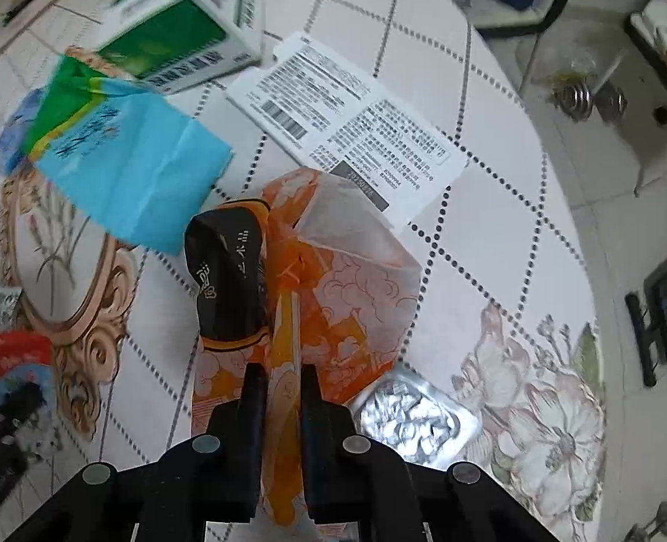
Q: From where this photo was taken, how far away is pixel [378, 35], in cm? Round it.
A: 20 cm.
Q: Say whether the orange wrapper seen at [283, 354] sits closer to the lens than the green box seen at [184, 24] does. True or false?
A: True.
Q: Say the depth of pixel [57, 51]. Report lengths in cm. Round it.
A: 25 cm.
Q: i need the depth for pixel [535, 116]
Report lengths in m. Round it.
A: 0.83 m.
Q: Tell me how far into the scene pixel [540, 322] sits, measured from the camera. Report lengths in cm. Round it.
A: 17 cm.
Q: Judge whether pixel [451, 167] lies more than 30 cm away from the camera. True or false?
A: False.
